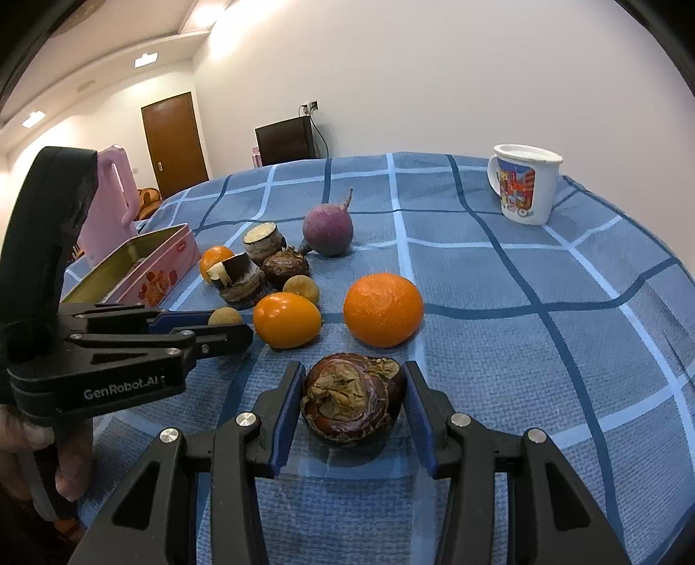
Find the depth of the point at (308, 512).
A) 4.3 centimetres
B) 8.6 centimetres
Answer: B
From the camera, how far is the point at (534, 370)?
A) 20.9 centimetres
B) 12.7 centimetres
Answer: B
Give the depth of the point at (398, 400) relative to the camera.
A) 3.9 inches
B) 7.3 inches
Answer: A
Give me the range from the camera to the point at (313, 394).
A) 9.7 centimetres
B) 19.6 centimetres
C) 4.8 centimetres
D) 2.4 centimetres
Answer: A
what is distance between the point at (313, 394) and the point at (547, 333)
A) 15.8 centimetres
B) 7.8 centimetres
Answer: A
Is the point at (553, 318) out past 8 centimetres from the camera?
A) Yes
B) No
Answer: A
